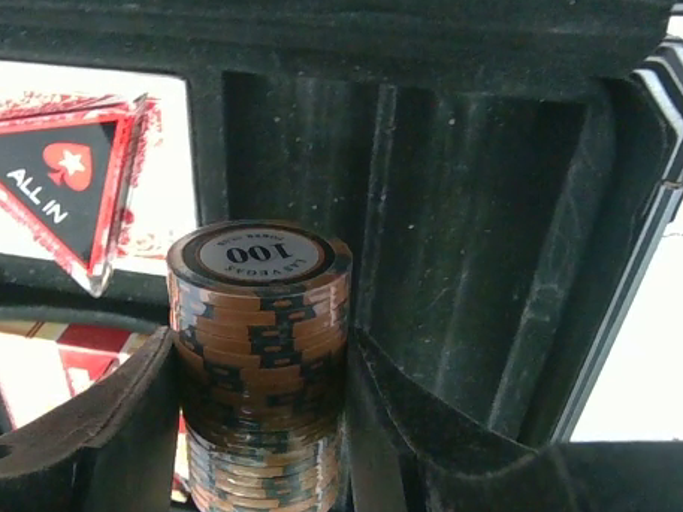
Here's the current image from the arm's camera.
* **the spot at pixel column 190, row 257 camera depth (m):** 0.12
* **nearest pick (the spot at pixel column 537, row 308, the spot at pixel column 319, row 363):** spot at pixel column 319, row 363
* **the spot at pixel column 389, row 181 depth estimate (m):** 0.16
* **camera-nearest of the spot at pixel column 582, row 141 and the spot at pixel column 392, row 311:** spot at pixel column 582, row 141
* **the spot at pixel column 513, row 361 depth value (m):** 0.17
* **direct distance the spot at pixel column 190, row 257–the spot at pixel column 537, row 308 (m):** 0.09
* **the spot at pixel column 392, row 311–the spot at pixel column 319, row 363 distance (m):** 0.07
